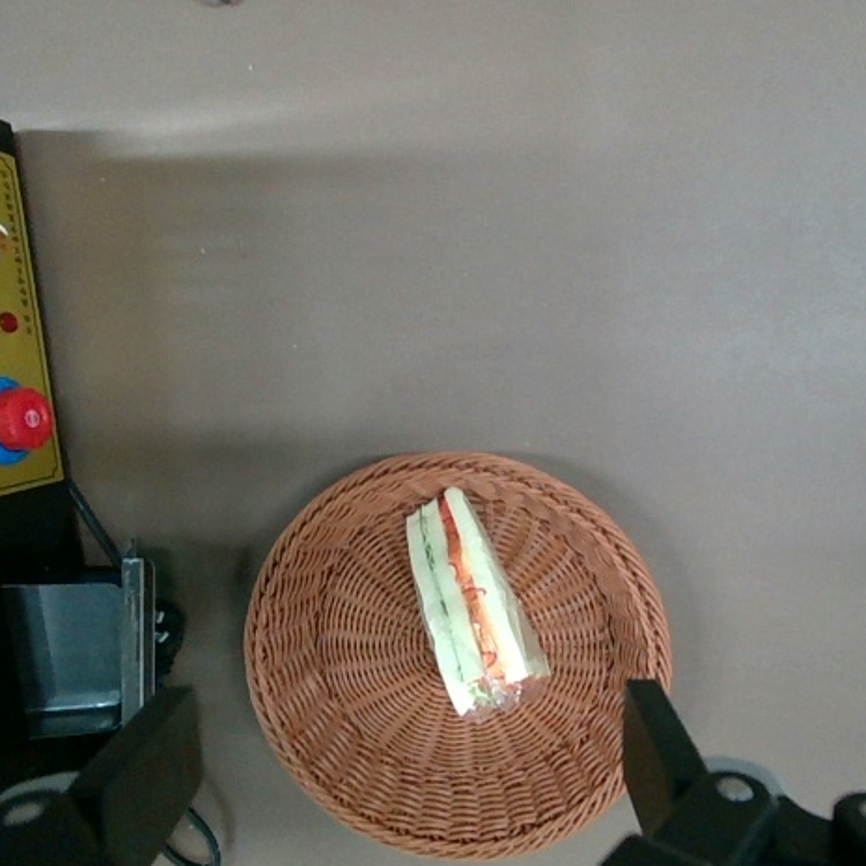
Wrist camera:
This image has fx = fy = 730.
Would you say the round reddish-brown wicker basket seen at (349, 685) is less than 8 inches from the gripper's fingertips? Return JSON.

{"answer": false}

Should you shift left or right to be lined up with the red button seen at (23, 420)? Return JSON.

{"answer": "left"}

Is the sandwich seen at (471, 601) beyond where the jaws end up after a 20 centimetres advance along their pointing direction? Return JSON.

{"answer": true}

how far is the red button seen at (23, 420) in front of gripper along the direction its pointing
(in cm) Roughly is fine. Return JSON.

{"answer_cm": 32}

